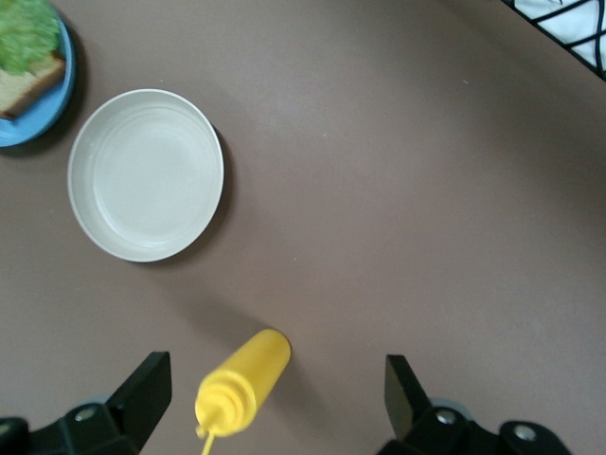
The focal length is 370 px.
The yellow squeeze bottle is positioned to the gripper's left.
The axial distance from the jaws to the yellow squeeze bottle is 9.9 cm.
